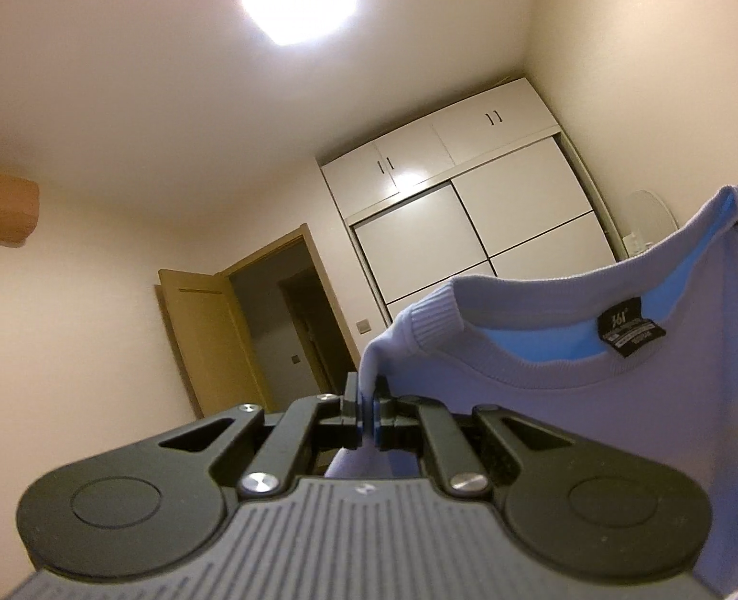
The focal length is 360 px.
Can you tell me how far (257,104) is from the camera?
81.41 inches

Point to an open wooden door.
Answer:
(219, 338)

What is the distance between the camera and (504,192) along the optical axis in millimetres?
2402

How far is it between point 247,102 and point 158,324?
170.1cm

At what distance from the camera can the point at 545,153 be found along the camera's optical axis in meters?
2.326

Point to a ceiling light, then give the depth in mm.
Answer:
[300, 8], 1403 mm

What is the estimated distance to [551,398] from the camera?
0.479 feet

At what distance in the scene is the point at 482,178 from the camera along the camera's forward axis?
2448 millimetres

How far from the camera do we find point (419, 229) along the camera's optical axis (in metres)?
2.564

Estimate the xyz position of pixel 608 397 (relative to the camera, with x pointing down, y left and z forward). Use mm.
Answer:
(49, -121, 144)

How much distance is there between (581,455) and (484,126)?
2893mm

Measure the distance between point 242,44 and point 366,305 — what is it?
1.995 meters

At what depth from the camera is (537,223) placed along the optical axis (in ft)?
7.654

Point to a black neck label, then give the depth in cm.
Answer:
(630,334), 14.0 cm

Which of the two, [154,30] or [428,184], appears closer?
[154,30]

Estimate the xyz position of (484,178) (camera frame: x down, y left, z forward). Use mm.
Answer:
(-910, -865, 2446)

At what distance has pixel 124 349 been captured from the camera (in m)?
1.934

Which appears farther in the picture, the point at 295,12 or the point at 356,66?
the point at 356,66

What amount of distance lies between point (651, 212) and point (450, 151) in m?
1.557

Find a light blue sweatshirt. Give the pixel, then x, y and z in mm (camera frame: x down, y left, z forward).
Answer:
[586,420], at (60, -109, 146)

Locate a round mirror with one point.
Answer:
(654, 219)

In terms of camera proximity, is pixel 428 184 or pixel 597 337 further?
pixel 428 184
